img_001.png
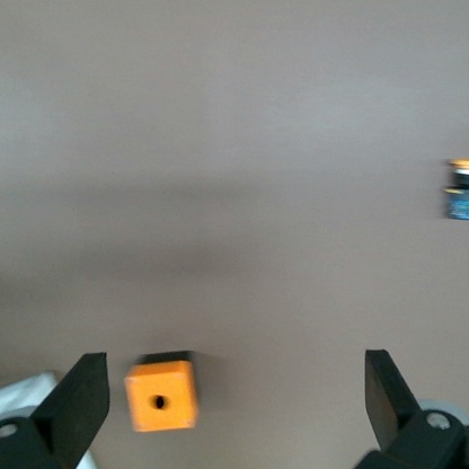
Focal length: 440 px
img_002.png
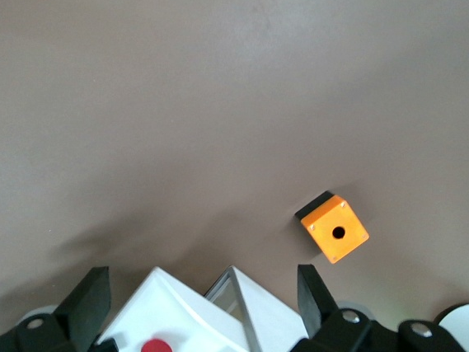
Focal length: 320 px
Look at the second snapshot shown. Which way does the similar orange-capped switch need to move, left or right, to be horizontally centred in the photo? Left.
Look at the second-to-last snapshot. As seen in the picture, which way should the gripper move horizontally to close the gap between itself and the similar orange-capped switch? Left.
